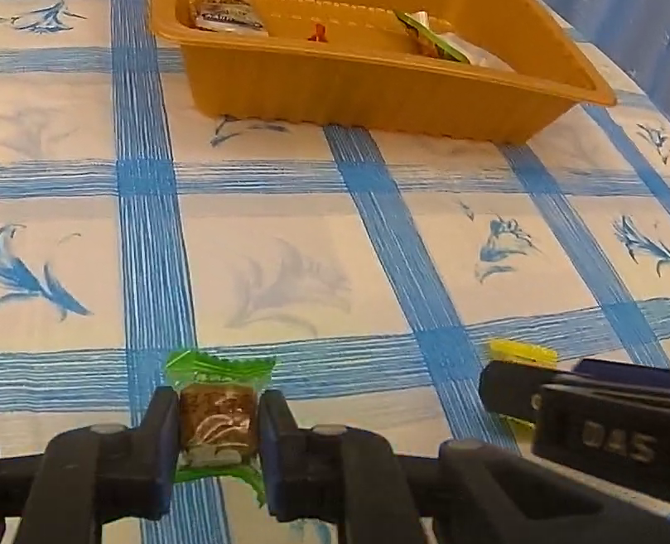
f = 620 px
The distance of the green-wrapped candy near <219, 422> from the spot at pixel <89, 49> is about 29.8 cm.
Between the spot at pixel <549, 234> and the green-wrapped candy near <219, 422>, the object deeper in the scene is the spot at pixel <549, 234>.
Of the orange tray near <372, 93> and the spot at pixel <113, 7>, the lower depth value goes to the orange tray near <372, 93>.
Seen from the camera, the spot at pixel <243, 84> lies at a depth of 30.3 cm.
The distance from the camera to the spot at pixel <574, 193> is 36.7 cm.
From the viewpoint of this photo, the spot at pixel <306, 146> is 32.7 cm away.
